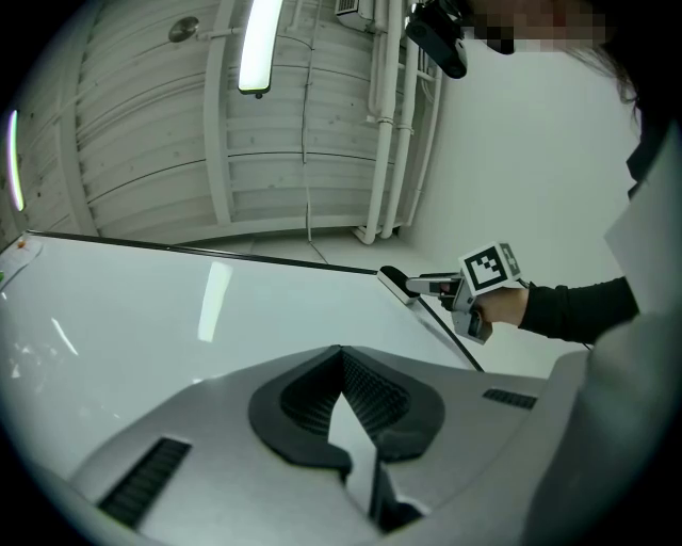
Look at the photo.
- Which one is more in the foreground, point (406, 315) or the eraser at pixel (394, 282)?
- Point (406, 315).
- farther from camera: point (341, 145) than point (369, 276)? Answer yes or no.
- Yes.
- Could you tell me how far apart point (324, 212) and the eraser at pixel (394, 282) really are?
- 1304 millimeters.
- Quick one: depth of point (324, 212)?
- 1498 millimeters.
